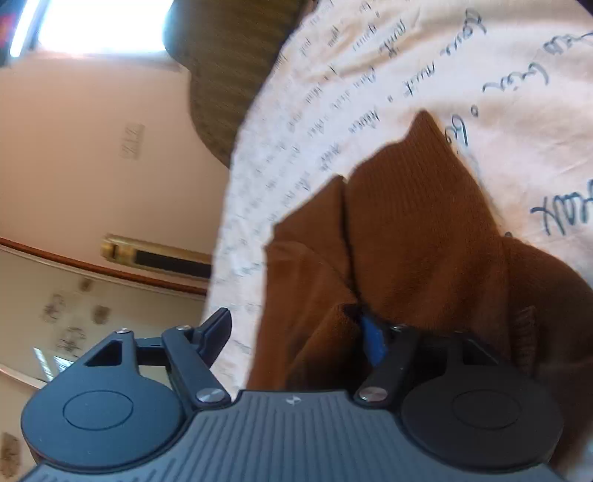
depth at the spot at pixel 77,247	121.6 cm
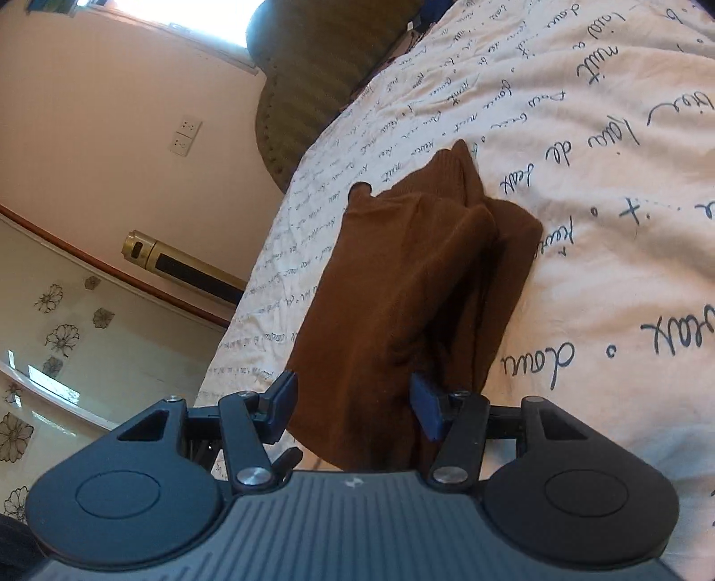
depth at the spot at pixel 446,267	14.7 cm
